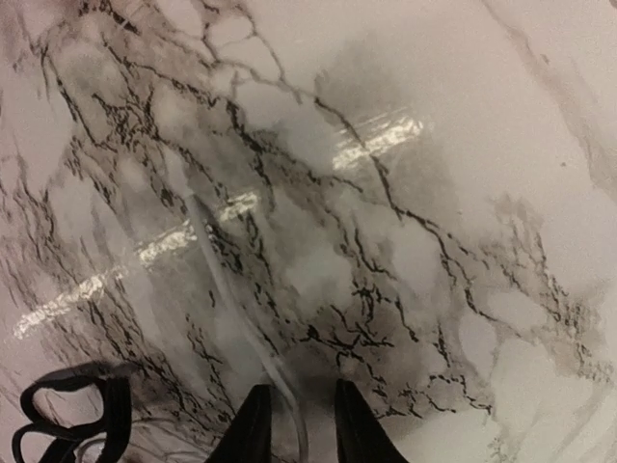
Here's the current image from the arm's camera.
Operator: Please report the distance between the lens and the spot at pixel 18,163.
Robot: Approx. 8.0 cm
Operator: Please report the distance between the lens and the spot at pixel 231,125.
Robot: Approx. 8.0 cm
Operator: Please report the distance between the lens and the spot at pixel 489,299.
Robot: Approx. 8.9 cm
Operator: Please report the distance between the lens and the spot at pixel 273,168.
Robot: Approx. 8.2 cm
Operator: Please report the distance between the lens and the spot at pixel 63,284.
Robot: Approx. 8.7 cm
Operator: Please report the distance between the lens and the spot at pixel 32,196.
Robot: Approx. 8.2 cm
